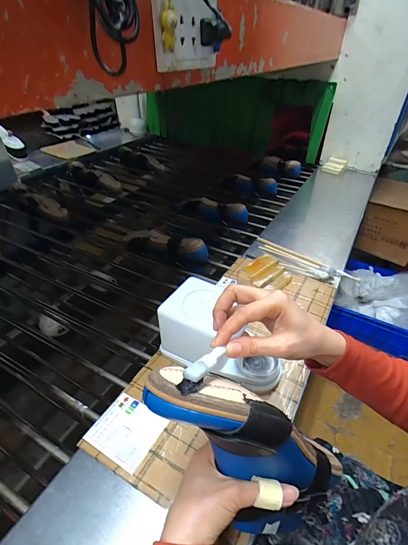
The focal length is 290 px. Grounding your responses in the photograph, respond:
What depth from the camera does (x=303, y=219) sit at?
36.21 inches

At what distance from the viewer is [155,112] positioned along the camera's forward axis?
165.4 centimetres

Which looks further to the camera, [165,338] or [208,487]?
[165,338]

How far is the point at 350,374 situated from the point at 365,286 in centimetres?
120.2

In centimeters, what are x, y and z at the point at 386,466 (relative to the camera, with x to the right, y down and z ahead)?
(68.5, 72.8, 102.0)

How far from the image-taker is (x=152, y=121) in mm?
1701

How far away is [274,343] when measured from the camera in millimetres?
267

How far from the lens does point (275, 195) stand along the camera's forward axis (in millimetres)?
1122

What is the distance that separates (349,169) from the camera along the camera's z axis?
50.16 inches

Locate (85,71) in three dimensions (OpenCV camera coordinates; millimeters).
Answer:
(-100, -170, 264)

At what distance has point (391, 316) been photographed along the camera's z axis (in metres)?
1.22

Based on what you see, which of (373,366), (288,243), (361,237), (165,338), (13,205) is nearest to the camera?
(373,366)

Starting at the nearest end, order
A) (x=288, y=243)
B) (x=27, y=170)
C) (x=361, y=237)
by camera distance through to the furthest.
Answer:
(x=288, y=243)
(x=27, y=170)
(x=361, y=237)

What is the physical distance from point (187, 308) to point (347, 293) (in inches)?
45.67

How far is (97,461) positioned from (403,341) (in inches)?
51.06

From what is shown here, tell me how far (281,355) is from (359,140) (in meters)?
1.25

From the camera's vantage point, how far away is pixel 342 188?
3.733ft

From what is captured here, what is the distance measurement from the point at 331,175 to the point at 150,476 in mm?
1284

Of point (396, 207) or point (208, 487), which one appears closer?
point (208, 487)

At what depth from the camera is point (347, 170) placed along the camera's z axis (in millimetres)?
1274

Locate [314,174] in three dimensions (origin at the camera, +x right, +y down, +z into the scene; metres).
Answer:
(0.506, -0.442, 1.326)

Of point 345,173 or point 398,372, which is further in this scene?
point 345,173

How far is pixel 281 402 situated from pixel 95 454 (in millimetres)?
260
